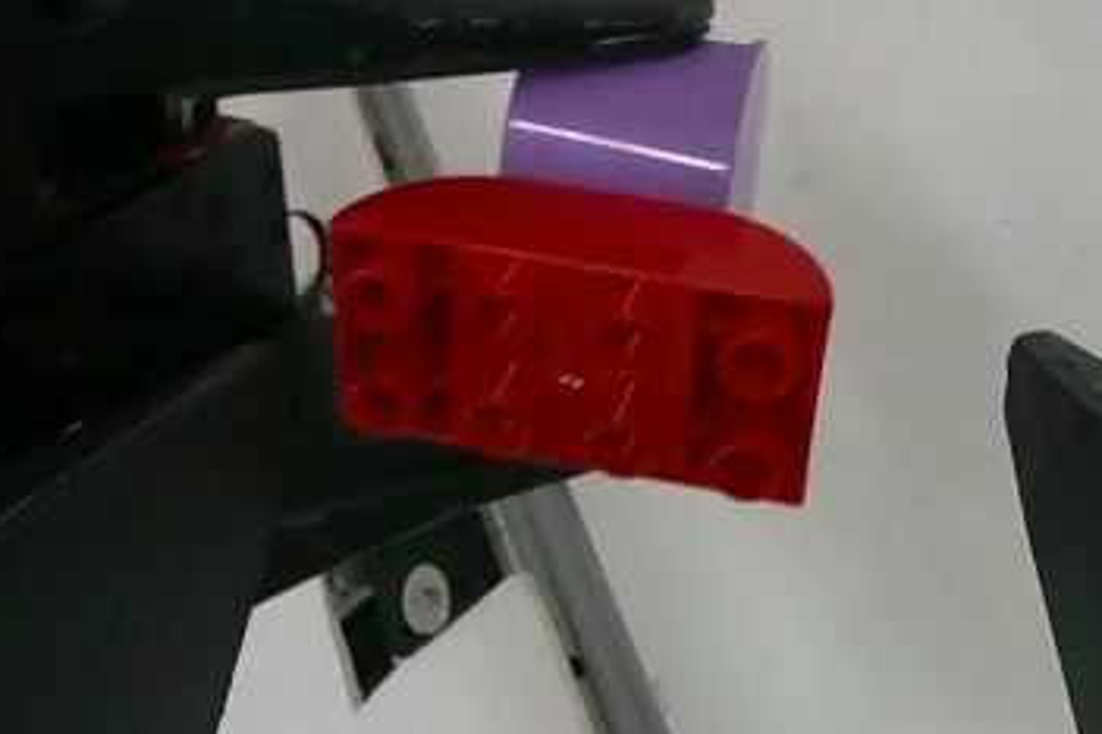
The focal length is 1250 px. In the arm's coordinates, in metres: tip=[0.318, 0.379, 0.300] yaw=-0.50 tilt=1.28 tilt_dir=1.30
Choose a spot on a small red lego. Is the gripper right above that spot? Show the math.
Small red lego: pixel (541, 321)
Where the gripper would land: (658, 366)
Gap right in the picture ~ -0.013 m
Gap up in the picture ~ 0.007 m
Picture right, in the arm's axes = (cos(yaw), sin(yaw)) = (cos(-0.50), sin(-0.50)) = (0.878, -0.479)
Picture up, in the arm's axes = (-sin(yaw), cos(yaw)) = (0.479, 0.878)
Move = gap right * picture right + gap up * picture up = -0.013 * (0.878, -0.479) + 0.007 * (0.479, 0.878) = (-0.008, 0.012) m
Target = tip + move = (0.318, 0.379) + (-0.008, 0.012) = (0.310, 0.391) m
Length of the move = sqrt((-0.008)**2 + 0.012**2) = 0.014 m
Lined up (within 0.02 m)? 0.014 < 0.02, so yes
